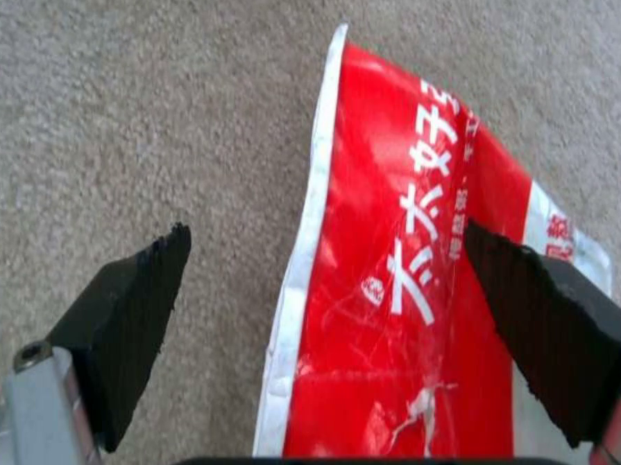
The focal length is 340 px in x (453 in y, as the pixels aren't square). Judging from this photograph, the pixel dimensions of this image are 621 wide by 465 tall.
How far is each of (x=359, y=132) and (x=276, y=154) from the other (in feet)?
0.129

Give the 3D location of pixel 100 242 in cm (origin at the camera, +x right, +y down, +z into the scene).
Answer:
(-7.9, 0.3, 12.5)

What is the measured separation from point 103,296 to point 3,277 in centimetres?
6.4

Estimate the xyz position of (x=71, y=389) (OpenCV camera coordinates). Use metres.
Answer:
(-0.046, 0.022, 0.063)

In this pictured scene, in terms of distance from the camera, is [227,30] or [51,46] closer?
[51,46]

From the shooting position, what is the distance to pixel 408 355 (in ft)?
0.443

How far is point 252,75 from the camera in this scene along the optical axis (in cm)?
16.5

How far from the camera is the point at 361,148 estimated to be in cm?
15.3

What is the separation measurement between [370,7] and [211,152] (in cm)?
11.8

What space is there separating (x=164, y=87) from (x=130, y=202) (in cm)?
4.3

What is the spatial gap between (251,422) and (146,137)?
9.7cm

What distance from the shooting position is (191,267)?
0.135 metres

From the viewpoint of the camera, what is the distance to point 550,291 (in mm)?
90

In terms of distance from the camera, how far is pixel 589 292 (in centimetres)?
8.6

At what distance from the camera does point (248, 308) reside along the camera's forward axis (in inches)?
5.46

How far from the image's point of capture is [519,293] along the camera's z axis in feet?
0.334

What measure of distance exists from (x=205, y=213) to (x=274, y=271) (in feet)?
0.113

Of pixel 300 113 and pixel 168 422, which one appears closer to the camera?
pixel 168 422

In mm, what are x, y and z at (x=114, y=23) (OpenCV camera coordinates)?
(-85, -68, 144)

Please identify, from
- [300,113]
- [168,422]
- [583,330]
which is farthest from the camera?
[300,113]

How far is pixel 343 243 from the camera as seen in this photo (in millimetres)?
144

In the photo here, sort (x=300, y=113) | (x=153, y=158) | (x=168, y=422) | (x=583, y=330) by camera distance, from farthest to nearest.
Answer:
(x=300, y=113), (x=153, y=158), (x=168, y=422), (x=583, y=330)

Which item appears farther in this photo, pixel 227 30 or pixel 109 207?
pixel 227 30
